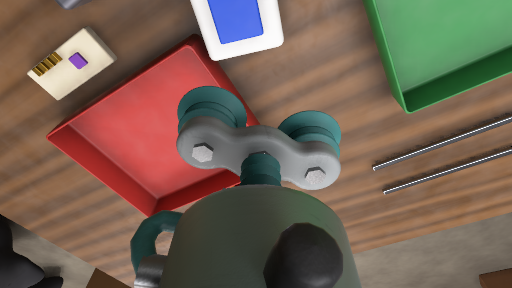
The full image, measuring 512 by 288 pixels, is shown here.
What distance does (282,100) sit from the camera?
40.8 cm

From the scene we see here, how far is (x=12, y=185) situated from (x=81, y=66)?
0.353m

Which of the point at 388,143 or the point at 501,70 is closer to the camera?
the point at 501,70

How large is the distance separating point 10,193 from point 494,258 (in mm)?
2863

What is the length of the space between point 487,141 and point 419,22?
0.255m

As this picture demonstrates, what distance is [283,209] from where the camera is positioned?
63mm

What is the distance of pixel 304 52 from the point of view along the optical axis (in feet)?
1.193

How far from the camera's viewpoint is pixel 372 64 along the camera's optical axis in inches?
14.64

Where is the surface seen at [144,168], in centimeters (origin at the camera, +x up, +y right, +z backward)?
(-4.4, -20.2, -49.5)

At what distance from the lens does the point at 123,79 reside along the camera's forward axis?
0.387 metres

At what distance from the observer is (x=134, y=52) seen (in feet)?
1.208

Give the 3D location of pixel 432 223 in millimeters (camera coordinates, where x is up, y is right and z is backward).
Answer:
(-169, 375, -581)

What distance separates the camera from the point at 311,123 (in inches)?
4.99

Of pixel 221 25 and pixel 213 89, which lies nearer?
pixel 213 89

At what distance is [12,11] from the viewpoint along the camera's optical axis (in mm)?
340

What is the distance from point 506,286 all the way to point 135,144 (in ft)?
9.426

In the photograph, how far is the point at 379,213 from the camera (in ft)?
1.850

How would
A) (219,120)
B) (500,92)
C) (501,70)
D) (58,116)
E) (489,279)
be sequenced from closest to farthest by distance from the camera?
(219,120)
(501,70)
(500,92)
(58,116)
(489,279)

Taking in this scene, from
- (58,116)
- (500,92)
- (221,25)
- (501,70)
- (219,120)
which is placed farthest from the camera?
(58,116)

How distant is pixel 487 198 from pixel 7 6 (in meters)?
0.826

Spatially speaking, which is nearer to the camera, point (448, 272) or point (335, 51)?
point (335, 51)

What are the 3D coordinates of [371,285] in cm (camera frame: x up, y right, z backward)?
(-122.6, 100.1, -237.0)

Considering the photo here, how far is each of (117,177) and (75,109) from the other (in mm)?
131
